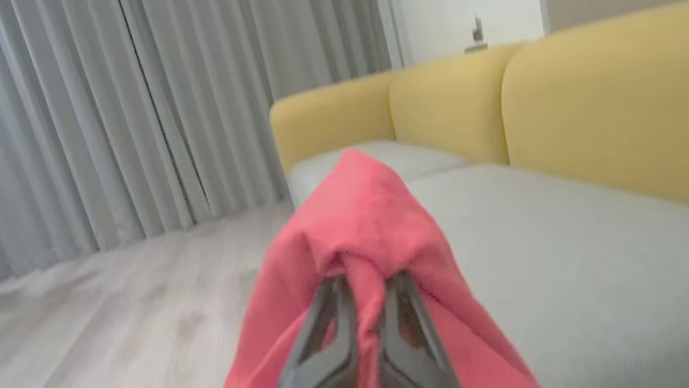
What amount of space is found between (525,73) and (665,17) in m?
0.47

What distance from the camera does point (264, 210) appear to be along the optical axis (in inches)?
135.30

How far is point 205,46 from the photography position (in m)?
3.43

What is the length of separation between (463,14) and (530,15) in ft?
1.87

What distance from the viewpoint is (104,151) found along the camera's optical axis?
3.40 meters

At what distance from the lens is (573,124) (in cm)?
125.6

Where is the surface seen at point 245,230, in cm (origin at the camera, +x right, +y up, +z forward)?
(-56.1, -21.6, 302.9)

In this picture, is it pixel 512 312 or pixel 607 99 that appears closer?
pixel 512 312

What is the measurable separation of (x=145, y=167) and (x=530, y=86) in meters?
2.70

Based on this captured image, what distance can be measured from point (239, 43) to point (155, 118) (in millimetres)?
714

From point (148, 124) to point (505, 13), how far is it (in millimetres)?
2326

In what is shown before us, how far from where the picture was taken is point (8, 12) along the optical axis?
318.7cm

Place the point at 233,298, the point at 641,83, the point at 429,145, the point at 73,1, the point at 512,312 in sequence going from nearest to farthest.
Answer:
the point at 512,312 → the point at 641,83 → the point at 233,298 → the point at 429,145 → the point at 73,1

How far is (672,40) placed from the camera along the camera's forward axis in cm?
94.1

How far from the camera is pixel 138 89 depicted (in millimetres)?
3385

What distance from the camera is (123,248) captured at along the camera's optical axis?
3394 millimetres

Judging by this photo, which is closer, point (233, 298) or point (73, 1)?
point (233, 298)

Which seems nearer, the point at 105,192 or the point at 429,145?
the point at 429,145

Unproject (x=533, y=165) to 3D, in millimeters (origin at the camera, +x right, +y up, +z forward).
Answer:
(542, 81, 1492)

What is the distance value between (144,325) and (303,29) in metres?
2.27

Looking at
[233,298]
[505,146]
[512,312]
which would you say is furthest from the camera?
[233,298]

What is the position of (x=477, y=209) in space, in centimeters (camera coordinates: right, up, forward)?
(28.0, -3.3, 109.0)

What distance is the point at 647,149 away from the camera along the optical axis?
3.350 feet
